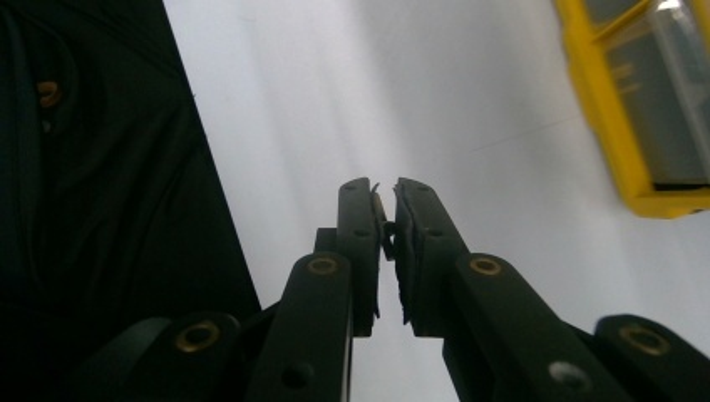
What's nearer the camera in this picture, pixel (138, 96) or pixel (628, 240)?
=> Pixel (628, 240).
